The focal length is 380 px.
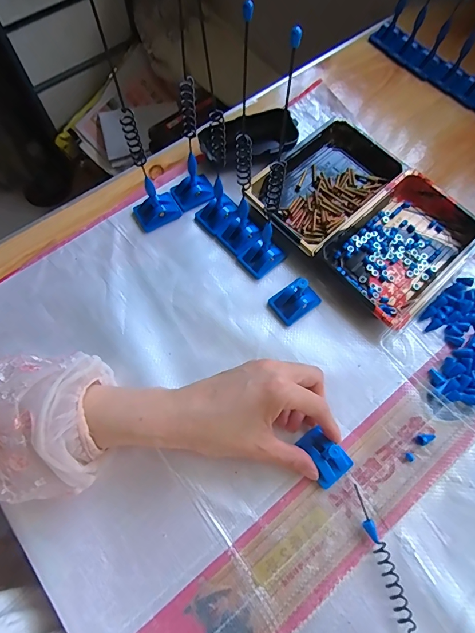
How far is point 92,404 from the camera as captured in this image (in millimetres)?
296

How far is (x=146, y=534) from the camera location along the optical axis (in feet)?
1.016

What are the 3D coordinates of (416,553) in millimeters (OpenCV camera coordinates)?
(144, 191, 310)

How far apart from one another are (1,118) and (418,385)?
1375 mm

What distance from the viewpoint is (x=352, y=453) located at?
0.339 meters

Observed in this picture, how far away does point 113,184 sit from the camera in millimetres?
435

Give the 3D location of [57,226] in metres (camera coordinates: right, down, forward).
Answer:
(-0.193, -0.096, 0.413)

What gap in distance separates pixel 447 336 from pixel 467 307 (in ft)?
0.122

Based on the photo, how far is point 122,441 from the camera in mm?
291

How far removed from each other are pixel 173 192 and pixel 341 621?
0.424 metres

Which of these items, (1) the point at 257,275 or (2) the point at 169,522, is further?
(1) the point at 257,275

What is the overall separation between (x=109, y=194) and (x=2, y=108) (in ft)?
3.417

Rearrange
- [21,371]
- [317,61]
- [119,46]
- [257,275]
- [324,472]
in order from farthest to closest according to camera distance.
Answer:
[119,46] > [317,61] > [257,275] > [324,472] > [21,371]

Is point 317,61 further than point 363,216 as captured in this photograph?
Yes

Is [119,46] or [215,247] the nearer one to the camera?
[215,247]

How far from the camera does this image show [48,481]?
0.908 ft

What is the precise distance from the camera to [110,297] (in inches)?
14.97

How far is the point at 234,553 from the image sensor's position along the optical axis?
30.6 cm

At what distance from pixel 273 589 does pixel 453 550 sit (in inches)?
5.96

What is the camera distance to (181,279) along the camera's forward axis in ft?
1.291

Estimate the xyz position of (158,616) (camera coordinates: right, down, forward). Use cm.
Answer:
(-6.0, 22.8, 29.2)

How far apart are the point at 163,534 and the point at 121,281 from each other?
0.233 metres

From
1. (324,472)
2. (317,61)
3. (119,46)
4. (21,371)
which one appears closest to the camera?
(21,371)
